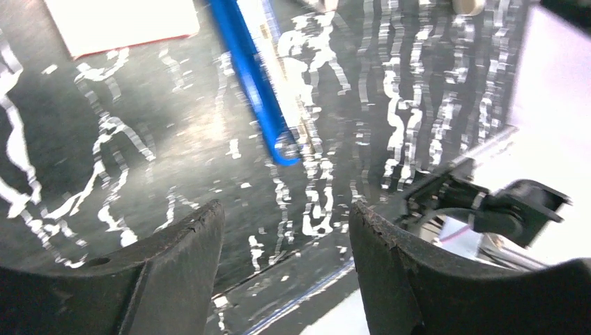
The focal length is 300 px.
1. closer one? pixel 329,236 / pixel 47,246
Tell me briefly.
pixel 47,246
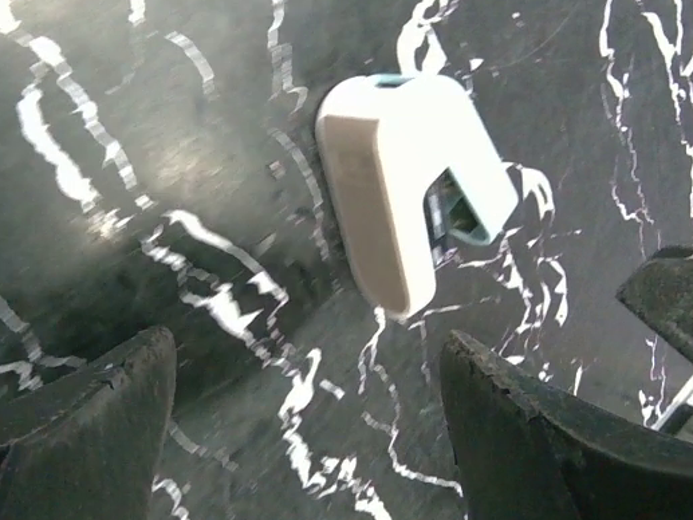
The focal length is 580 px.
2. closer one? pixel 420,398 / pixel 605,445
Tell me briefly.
pixel 605,445
